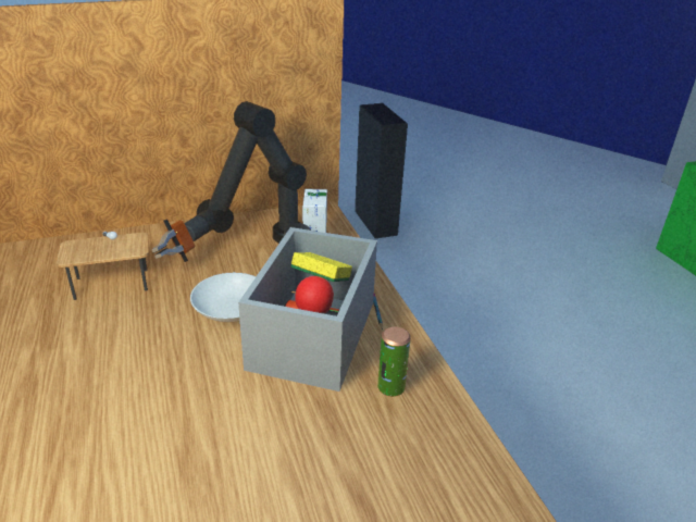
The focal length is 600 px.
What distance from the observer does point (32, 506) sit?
3.019 ft

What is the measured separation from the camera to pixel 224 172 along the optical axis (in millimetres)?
1468

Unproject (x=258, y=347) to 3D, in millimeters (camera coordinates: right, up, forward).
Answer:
(-174, -168, 1158)

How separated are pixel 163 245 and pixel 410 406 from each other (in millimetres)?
660

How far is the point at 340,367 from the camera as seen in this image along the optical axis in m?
1.13

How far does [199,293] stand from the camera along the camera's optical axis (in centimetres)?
137.3

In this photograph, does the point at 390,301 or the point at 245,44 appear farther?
the point at 245,44

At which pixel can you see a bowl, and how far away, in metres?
[221, 296], 1.403 metres

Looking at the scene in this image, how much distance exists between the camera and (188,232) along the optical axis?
4.722ft

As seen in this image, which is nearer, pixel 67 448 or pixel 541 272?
pixel 67 448

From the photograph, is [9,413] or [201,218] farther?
[201,218]

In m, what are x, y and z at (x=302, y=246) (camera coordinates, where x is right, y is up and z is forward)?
(-0.102, 0.033, 1.360)

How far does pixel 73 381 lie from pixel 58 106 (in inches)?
28.06

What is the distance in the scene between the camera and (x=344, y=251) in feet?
4.39

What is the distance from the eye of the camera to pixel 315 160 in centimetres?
176.1

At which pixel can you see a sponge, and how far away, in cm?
(321, 266), 123.9 cm

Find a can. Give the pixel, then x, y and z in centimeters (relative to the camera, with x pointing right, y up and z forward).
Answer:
(394, 361), at (8.4, -18.4, 110.6)

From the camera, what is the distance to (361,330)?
1.31 meters

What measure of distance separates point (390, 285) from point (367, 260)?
243 millimetres

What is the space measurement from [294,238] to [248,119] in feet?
0.97
